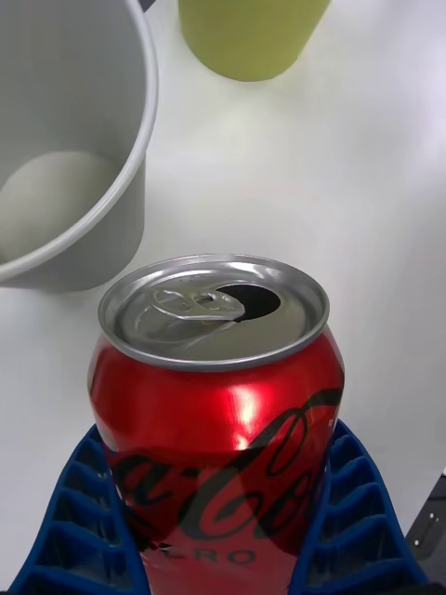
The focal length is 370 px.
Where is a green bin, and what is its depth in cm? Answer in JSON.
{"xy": [249, 33], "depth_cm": 36.2}
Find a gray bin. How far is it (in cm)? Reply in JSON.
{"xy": [65, 149], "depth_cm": 39.2}
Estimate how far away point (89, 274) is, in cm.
30.4
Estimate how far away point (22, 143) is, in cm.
36.5
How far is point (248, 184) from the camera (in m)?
0.43
